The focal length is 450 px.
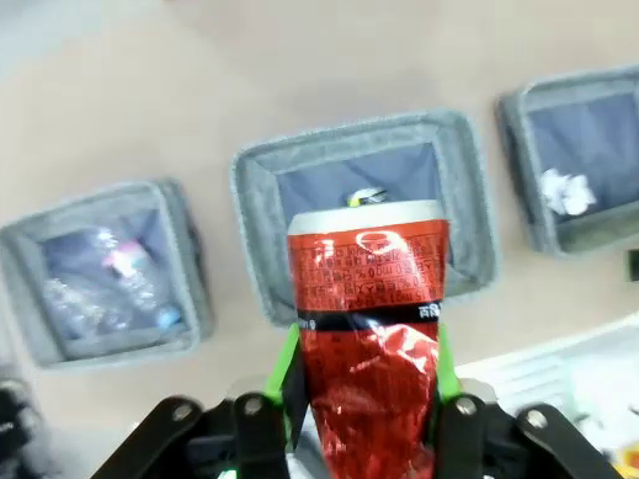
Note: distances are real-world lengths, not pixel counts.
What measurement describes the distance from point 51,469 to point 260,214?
1958 mm

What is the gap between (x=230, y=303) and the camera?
1.949 ft

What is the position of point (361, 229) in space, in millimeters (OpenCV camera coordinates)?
(11, -3, 118)

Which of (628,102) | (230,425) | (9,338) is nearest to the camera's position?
(230,425)

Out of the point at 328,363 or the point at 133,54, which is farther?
the point at 133,54

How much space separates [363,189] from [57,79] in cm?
49.5

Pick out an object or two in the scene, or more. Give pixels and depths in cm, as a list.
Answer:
- crumpled red can (368, 358): 12.0 cm

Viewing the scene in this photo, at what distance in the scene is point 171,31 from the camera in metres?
0.561

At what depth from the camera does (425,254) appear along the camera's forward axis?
0.383ft

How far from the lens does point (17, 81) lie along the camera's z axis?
57.9cm

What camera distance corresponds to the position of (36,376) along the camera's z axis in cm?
62.9

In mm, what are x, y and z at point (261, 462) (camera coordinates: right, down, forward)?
(-13, 49, 90)

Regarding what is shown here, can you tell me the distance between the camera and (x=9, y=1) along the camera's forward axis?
145.1 cm

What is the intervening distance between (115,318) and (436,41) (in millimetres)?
589

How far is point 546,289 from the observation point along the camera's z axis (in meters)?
0.569

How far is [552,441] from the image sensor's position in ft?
0.298

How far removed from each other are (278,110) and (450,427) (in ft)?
1.702

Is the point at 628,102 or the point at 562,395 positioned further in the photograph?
the point at 562,395
